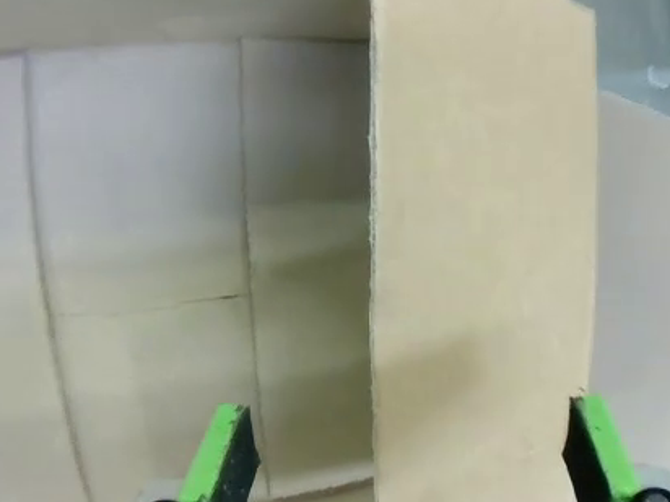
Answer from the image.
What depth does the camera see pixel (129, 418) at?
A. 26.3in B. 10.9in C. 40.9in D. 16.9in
B.
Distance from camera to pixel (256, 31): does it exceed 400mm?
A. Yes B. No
B.
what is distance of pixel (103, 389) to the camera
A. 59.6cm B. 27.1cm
B.
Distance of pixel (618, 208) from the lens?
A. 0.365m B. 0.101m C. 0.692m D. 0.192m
A.
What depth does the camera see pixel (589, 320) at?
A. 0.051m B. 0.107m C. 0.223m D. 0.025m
C.
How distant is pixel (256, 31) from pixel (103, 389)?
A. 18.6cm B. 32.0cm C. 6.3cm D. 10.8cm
A.
